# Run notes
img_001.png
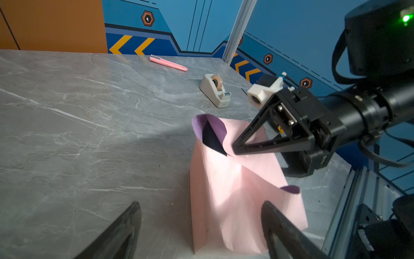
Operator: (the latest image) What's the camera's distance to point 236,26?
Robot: about 74.1 centimeters
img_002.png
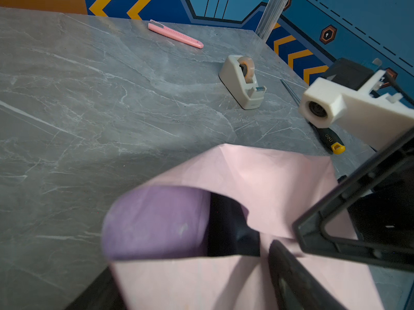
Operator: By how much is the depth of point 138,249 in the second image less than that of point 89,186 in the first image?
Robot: 14.1 centimeters
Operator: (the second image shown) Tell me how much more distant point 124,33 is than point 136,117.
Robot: about 11.0 centimeters
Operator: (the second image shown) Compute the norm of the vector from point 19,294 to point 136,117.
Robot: about 21.9 centimeters
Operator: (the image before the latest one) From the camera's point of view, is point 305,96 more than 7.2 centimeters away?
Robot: yes
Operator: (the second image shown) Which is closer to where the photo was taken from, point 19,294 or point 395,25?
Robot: point 19,294
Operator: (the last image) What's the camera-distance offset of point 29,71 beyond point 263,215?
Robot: about 15.4 centimeters
